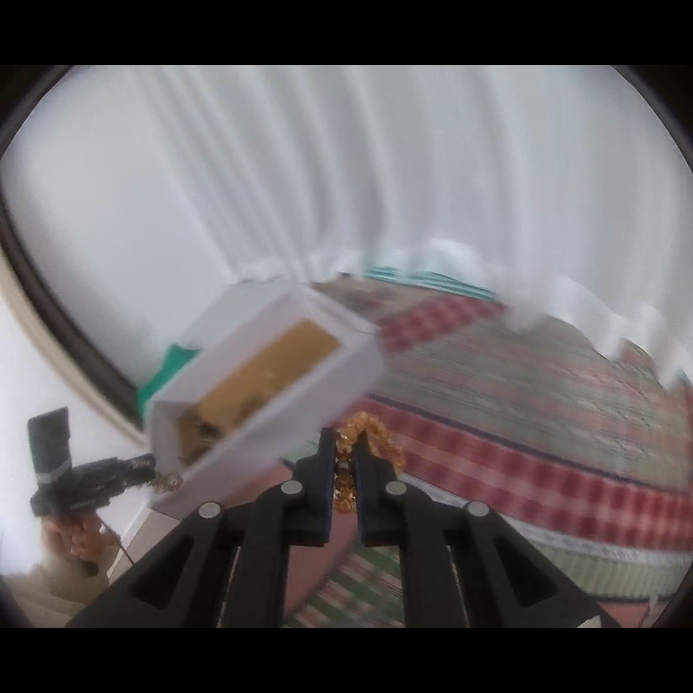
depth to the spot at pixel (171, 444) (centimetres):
49.5
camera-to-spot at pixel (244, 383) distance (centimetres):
58.1
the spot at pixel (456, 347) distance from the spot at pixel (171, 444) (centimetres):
62.9
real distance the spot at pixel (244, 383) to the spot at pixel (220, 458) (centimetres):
25.9
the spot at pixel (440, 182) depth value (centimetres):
39.8
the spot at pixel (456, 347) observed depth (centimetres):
43.6
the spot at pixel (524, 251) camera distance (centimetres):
29.9
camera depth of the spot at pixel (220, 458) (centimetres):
34.3
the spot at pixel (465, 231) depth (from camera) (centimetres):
44.7
